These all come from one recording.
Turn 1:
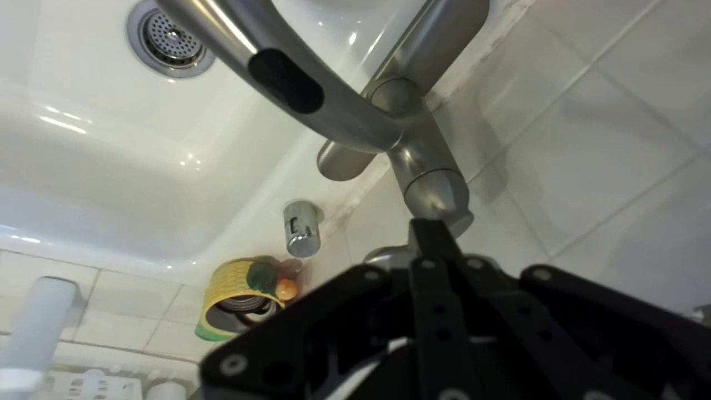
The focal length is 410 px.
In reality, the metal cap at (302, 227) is 0.043 m wide.
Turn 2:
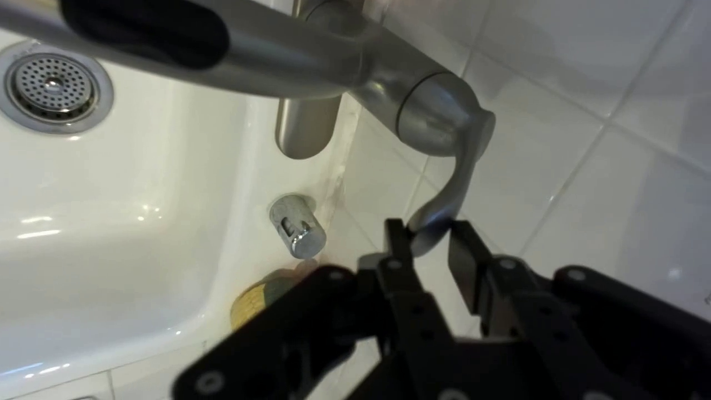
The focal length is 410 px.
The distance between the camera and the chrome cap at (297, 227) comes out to 0.427 m.
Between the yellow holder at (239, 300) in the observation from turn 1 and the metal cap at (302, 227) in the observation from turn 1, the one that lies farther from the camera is the yellow holder.
